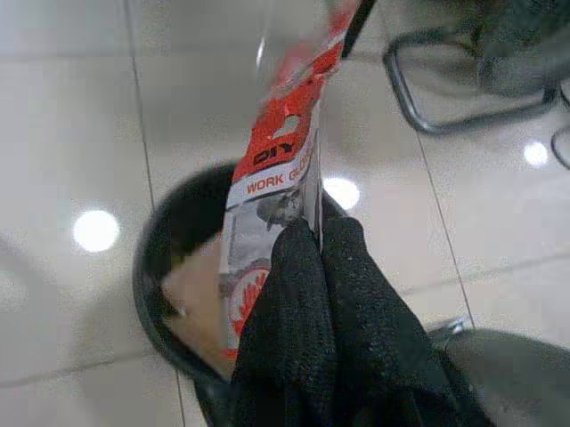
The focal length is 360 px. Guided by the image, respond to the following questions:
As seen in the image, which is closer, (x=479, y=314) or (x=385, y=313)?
(x=385, y=313)

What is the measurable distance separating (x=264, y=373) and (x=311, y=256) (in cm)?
2.5

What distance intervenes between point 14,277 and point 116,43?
45.6 centimetres

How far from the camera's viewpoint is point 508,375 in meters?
0.29

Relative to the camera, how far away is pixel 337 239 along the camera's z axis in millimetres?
81

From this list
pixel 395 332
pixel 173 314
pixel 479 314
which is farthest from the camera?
pixel 479 314

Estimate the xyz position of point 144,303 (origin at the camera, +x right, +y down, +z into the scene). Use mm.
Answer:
(-145, 91, 357)

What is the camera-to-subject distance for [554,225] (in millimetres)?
832

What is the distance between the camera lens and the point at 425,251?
0.74 meters

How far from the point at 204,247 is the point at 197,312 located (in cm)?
8.2

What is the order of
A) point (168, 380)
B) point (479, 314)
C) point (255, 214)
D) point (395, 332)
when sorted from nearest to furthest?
point (395, 332), point (255, 214), point (168, 380), point (479, 314)

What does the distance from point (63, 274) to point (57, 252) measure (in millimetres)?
39

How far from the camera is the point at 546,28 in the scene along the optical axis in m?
0.56

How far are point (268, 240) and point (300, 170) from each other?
2.7 cm

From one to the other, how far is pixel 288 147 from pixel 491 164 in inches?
32.82

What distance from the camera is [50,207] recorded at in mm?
598

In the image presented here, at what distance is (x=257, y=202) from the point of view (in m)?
0.14

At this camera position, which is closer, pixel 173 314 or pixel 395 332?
pixel 395 332

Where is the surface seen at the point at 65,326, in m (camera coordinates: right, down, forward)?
(-0.357, 0.180, 0.565)

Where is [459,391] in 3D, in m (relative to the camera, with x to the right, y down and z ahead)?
(0.150, 0.160, 0.321)

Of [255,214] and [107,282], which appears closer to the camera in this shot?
[255,214]

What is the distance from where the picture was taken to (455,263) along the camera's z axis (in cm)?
74.8

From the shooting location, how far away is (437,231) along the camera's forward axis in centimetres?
75.5
